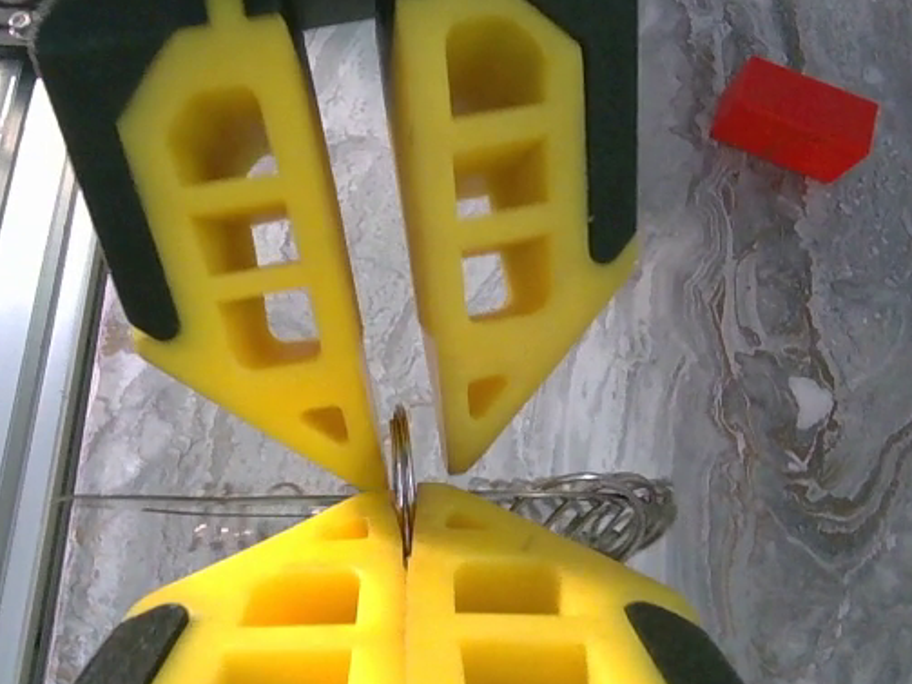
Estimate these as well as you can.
Q1. How far sideways must you move the gripper to be aligned with the chunky red block? No need to be exact.
A1. right: 7in

Q2. how far is the chunky red block in front of gripper along the direction its pointing
No need to be exact.
A2. approx. 9in

